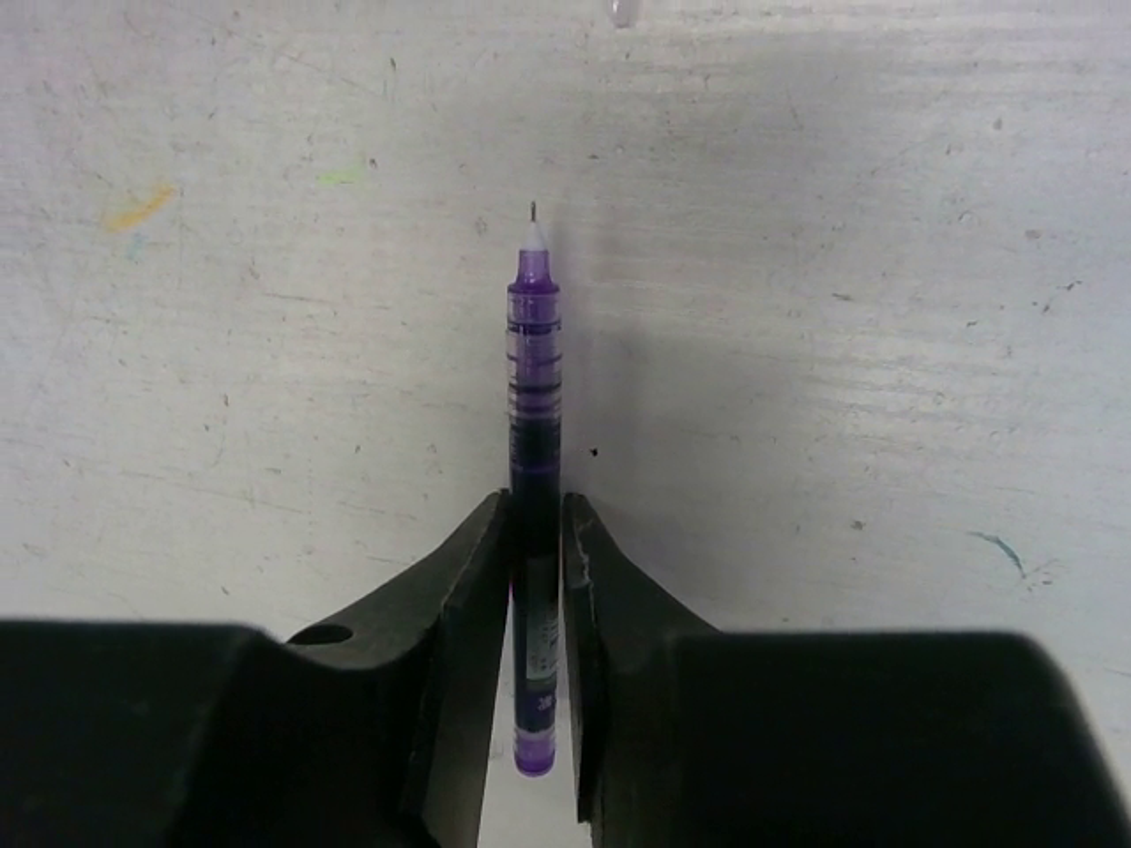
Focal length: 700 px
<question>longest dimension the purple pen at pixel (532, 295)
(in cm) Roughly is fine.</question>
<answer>12 cm</answer>
